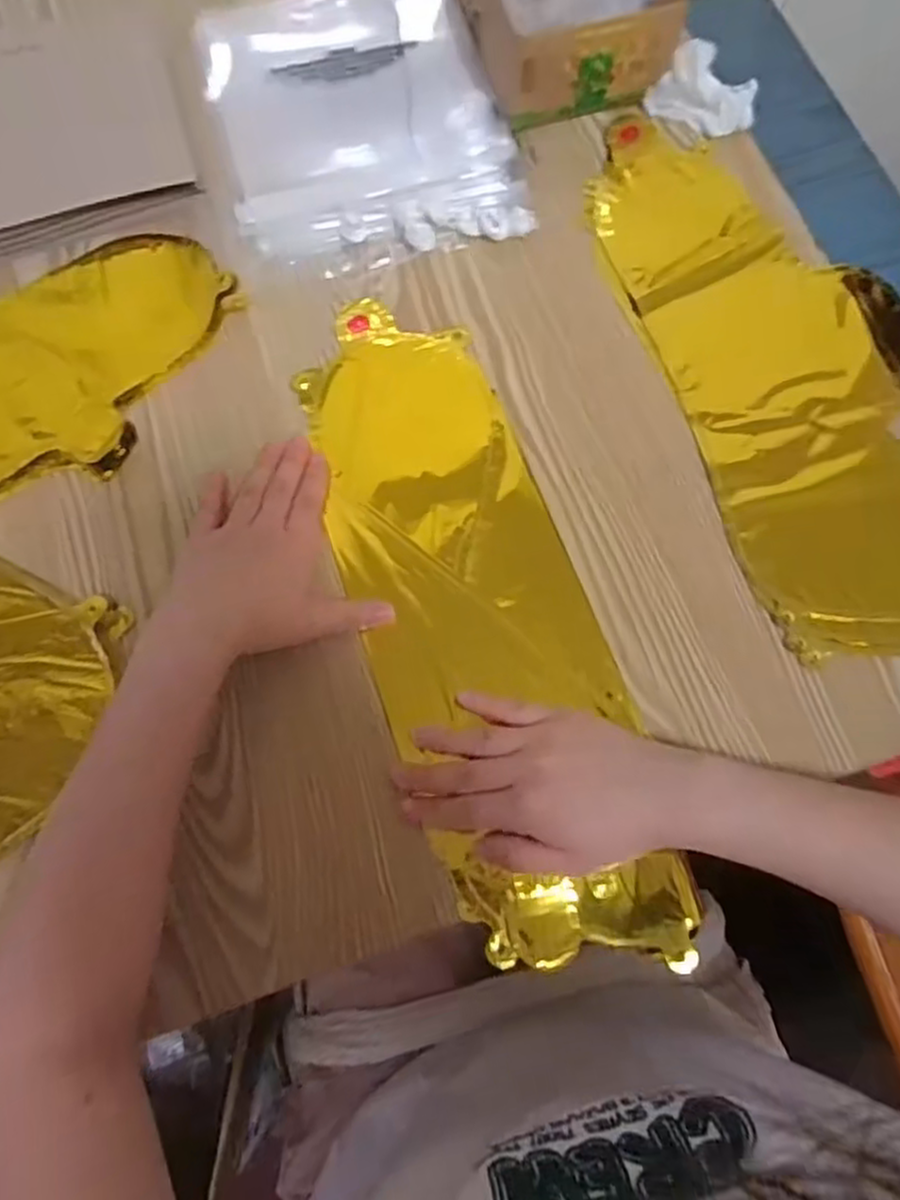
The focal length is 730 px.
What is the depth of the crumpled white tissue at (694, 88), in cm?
53.4
